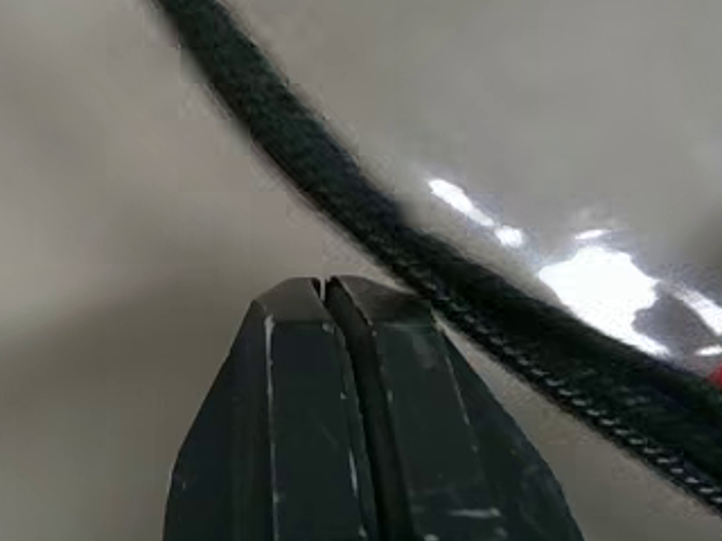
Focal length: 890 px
Judge whether pixel (596, 418) lies more than 0.068 m away from the camera. Answer: yep
What distance separates pixel (256, 339) from the camera (meters)? Answer: 0.078
Let me know whether pixel (490, 287) is farther from the camera than 0.2 m. Answer: nope
Pixel (490, 287) is how far from pixel (303, 501) (meters)? Answer: 0.035
what is distance of pixel (547, 391) to the camera
I need it in meters. Answer: 0.091
Is it pixel (380, 249) or pixel (303, 501) that's closer to the camera? Answer: pixel (303, 501)
How far away from the viewer does pixel (373, 460) sit (meters)? Answer: 0.068
